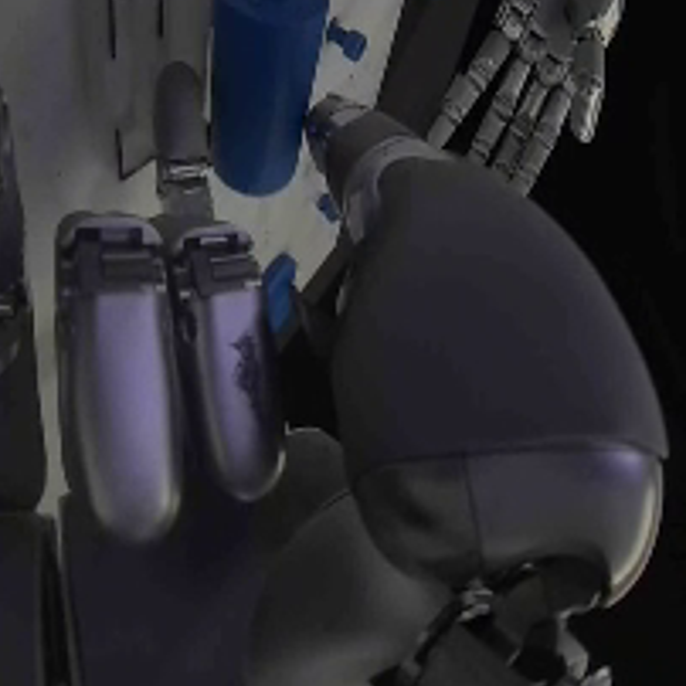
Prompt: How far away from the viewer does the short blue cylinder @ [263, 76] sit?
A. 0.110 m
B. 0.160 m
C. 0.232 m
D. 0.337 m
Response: A

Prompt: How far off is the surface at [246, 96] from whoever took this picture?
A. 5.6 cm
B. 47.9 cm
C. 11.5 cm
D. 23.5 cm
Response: C

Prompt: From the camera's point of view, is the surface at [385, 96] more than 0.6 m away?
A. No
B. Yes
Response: A

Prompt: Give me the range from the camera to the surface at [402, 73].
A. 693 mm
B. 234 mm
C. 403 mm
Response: C

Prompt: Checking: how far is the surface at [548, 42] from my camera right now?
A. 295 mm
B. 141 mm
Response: A

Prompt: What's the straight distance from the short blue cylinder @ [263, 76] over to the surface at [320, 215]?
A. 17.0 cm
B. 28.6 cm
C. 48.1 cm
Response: B

